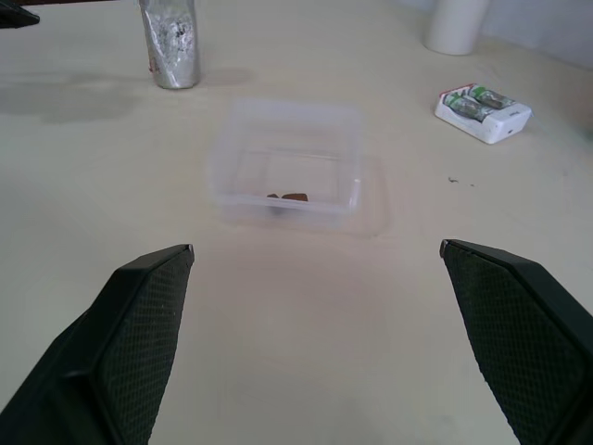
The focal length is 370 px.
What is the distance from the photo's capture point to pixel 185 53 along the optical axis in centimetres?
37.9

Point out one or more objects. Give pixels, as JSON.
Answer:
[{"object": "box", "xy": [286, 111]}]

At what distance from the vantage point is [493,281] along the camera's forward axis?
0.255 ft

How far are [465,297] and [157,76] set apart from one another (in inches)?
15.77

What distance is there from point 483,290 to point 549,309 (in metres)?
0.019

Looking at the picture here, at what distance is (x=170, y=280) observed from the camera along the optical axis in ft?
0.275

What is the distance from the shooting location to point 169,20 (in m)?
0.353

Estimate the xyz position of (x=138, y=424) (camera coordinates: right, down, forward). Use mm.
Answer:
(-28, 37, 65)

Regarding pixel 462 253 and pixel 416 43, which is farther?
pixel 416 43

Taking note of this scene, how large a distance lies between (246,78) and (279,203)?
0.839 feet

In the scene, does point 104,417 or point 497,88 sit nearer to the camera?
point 104,417

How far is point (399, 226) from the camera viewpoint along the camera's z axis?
0.267 meters

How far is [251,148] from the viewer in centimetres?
32.3

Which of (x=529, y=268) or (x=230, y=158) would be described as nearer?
(x=529, y=268)

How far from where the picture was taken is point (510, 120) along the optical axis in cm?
35.7

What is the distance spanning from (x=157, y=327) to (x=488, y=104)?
1.380 feet

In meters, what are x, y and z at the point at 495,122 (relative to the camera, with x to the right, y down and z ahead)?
(0.199, -0.097, 0.354)

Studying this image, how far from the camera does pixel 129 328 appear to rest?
2.49 inches
